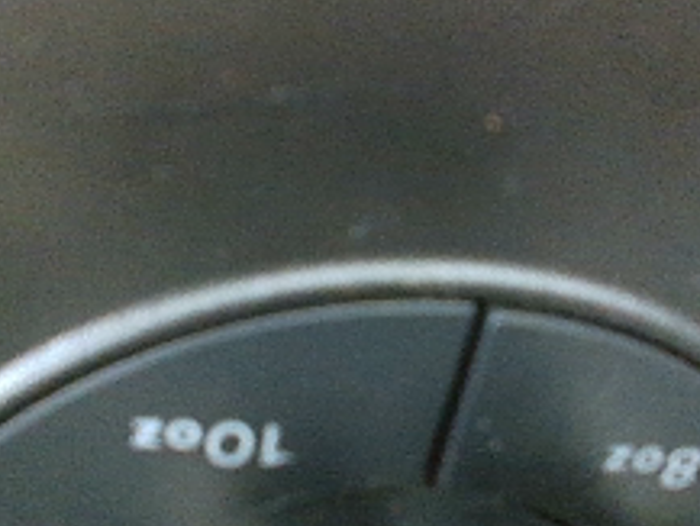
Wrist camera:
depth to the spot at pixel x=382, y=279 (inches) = 2
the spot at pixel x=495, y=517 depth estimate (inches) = 2
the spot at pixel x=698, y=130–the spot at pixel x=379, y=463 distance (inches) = 1
